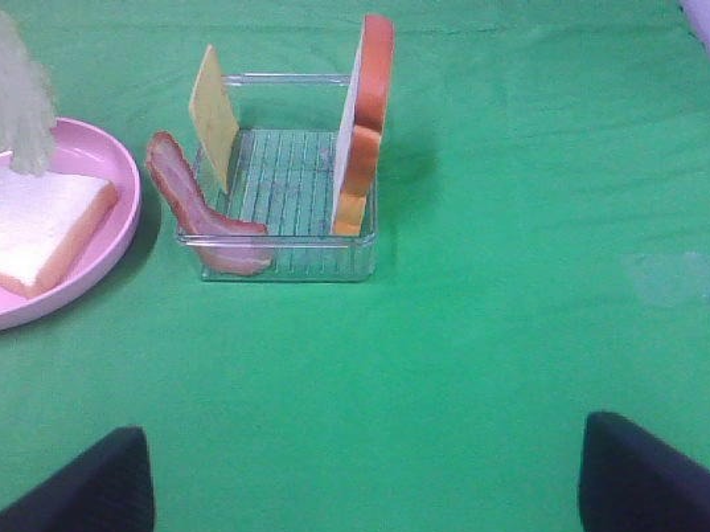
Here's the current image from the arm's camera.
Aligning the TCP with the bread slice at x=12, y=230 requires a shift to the left.
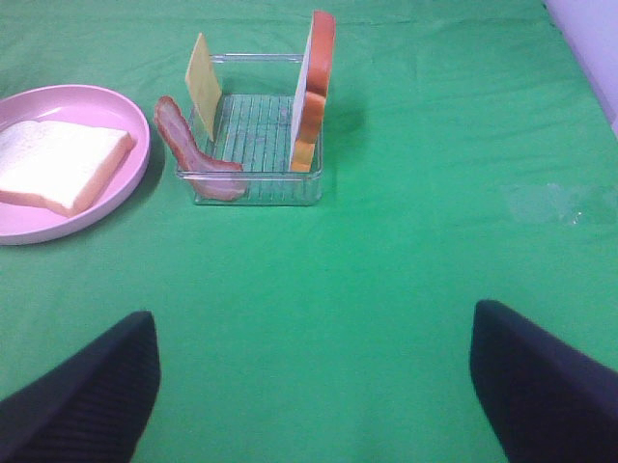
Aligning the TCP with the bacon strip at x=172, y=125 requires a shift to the left.
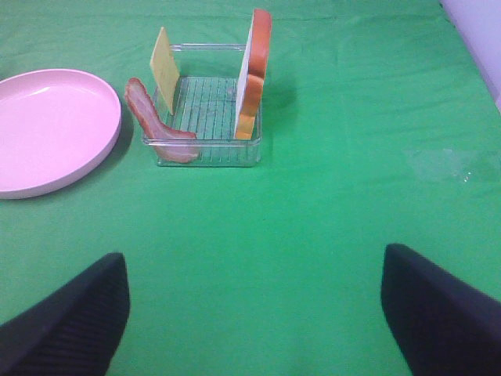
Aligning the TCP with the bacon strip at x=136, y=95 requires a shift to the left.
